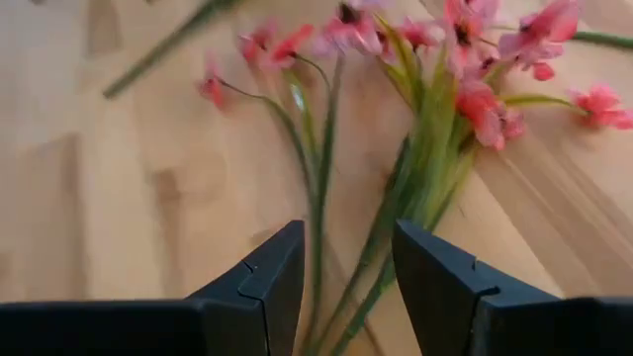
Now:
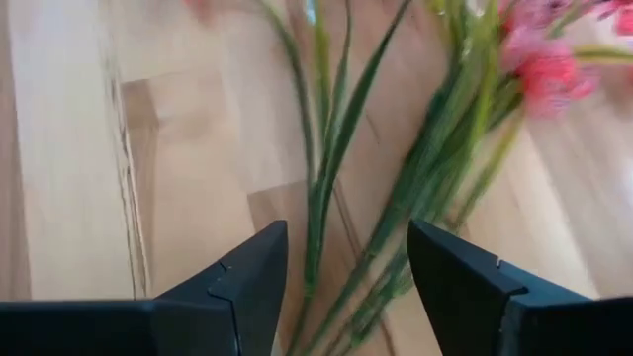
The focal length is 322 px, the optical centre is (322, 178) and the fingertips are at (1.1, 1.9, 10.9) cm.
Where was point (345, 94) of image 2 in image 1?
[331, 148]
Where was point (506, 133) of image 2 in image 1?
[463, 165]
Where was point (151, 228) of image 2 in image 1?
[178, 275]
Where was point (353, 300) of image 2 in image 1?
[346, 315]
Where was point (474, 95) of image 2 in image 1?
[435, 131]
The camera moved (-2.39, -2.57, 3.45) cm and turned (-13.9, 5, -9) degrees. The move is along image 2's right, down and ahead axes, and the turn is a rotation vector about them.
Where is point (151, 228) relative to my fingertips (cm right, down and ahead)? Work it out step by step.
In image 1: (178, 275)
Lens distortion: small
With the camera's turn undone = (178, 275) rotated by (13.9, -5, 9) degrees = (141, 171)
Parallax in y = 171 − 228 = -57 px
Pixels from centre = 171 − 178 = -7 px
Depth = (focal length × move down − pixels from centre × move ahead) / parallax = (322 × (-2.57) − (-7) × 3.45) / (-57) = (-827.54 − (-24.15)) / (-57) = -803.39 / (-57) = 14.1 cm
Right of the camera = (x − centre x) × depth / focal length = (151 − 322) × 14.1 / 322 = -7.5 cm
Down from the camera = (y − centre y) × depth / focal length = (228 − 178) × 14.1 / 322 = 2.2 cm
Offset = (right, down, depth) − fingertips = (-7.5, 2.2, 14.1) − (1.1, 1.9, 10.9) = (-8.6, 0.3, 3.2) cm
Would the fingertips close on that exact spot? no
